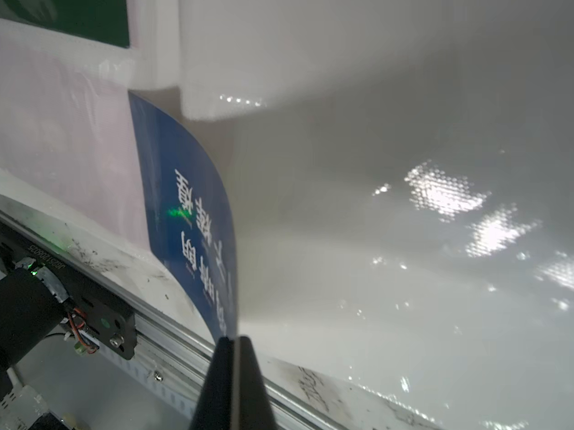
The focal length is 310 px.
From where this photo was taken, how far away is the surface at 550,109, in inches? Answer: 3.4in
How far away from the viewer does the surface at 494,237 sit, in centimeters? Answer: 10.9cm
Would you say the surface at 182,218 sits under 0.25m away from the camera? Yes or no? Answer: yes
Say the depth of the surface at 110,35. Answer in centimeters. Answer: 11.0cm
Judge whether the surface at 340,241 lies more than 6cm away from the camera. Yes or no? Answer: yes
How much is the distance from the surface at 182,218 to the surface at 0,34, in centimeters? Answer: 13.6cm
